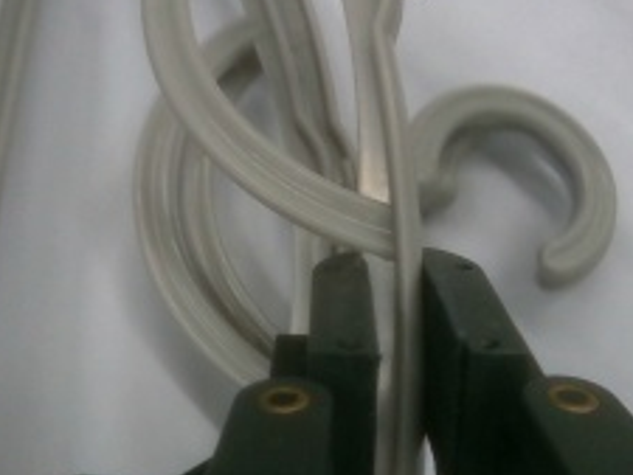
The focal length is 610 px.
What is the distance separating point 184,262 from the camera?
155 millimetres

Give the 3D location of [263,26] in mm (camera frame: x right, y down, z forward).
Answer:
(-16, -65, 191)

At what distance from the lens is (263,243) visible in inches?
7.35

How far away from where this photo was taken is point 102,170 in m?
0.195

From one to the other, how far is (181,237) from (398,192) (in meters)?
0.079

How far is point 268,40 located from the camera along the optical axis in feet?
0.624

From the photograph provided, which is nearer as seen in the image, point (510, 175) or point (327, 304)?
point (327, 304)

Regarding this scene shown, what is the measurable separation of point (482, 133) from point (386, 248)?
111mm

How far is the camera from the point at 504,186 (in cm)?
19.6

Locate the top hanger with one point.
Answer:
[386, 133]

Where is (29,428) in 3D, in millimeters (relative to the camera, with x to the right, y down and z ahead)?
(-77, 52, 164)

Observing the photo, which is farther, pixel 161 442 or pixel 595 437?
pixel 161 442

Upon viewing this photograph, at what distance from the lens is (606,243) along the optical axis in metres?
0.181

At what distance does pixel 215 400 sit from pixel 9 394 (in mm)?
56

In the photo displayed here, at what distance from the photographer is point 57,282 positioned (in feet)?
0.592

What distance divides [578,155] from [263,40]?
0.104m

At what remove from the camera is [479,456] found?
0.244 feet

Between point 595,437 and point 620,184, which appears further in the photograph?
point 620,184
